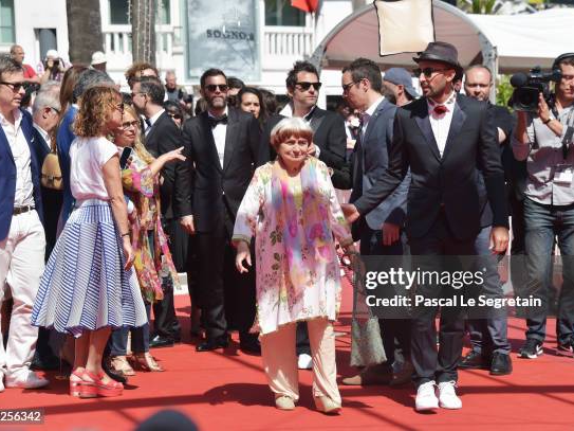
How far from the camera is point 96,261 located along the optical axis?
6.67m

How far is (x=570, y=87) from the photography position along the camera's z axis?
7865 mm

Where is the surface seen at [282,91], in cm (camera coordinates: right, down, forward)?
(-12, -351, 3177)

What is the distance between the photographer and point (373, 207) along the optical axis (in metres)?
6.71

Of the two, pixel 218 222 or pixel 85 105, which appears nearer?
pixel 85 105

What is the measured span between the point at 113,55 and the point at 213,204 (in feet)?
73.5

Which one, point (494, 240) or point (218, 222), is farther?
point (218, 222)

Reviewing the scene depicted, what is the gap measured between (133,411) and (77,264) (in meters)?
0.93

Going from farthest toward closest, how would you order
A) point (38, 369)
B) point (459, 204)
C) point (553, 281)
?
point (553, 281)
point (38, 369)
point (459, 204)

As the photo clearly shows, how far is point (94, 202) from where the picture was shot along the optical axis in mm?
6692

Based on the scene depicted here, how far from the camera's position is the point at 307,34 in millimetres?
33059

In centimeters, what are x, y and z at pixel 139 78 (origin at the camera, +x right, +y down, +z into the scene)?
(-118, -109, 894)

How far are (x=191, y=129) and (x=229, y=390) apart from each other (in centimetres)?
225

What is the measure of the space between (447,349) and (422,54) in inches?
67.5

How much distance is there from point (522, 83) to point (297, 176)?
1817 millimetres

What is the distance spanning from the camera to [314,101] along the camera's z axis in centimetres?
809

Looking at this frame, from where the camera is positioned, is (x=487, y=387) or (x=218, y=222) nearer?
(x=487, y=387)

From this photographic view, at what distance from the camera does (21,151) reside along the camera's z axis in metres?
6.97

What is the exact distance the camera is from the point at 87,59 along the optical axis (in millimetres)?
14417

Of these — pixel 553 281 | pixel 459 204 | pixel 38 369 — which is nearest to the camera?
pixel 459 204

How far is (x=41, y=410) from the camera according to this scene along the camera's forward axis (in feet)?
21.0

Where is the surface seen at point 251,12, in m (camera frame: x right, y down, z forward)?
(-0.44, -2.47, 13.64)

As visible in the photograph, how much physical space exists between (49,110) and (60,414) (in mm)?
2305
